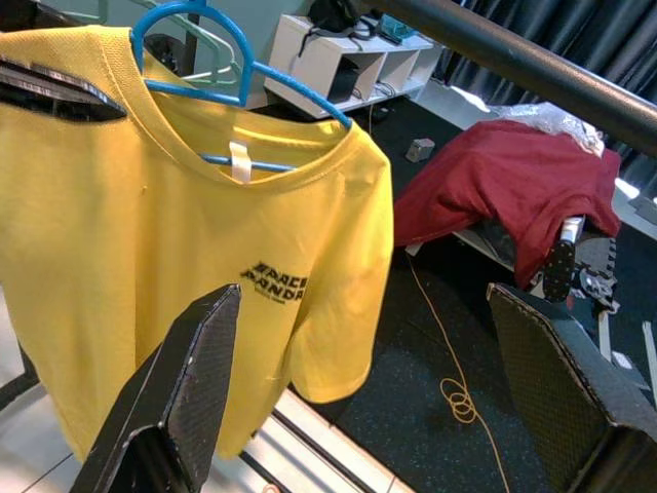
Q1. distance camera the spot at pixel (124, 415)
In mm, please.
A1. That's 69 mm.

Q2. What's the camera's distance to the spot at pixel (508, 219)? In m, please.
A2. Its depth is about 1.219 m.

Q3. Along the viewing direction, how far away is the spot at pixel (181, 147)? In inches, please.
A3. About 11.9 in from the camera.

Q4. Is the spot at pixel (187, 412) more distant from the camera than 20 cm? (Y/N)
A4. N

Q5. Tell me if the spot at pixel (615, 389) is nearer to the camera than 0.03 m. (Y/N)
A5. N

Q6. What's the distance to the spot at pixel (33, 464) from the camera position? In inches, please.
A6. Around 30.5 in.

